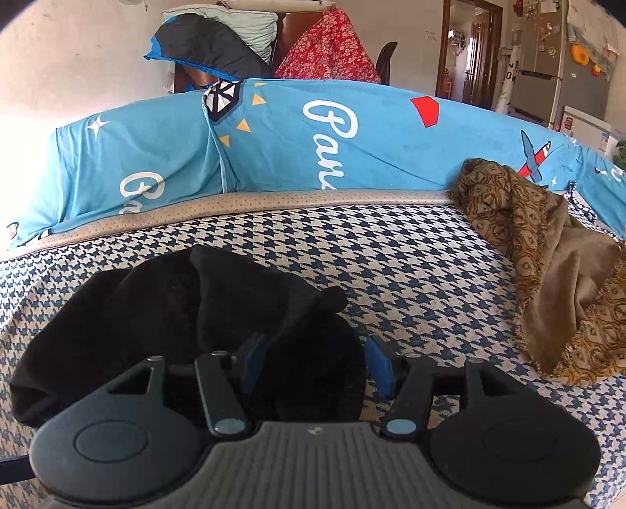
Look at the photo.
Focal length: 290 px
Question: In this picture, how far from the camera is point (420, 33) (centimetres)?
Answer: 247 cm

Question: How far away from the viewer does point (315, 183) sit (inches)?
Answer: 16 in

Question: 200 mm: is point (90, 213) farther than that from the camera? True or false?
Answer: true

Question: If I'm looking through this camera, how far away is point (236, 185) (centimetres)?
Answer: 39 cm

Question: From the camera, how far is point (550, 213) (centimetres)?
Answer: 31 cm

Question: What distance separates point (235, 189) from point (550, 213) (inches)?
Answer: 18 in

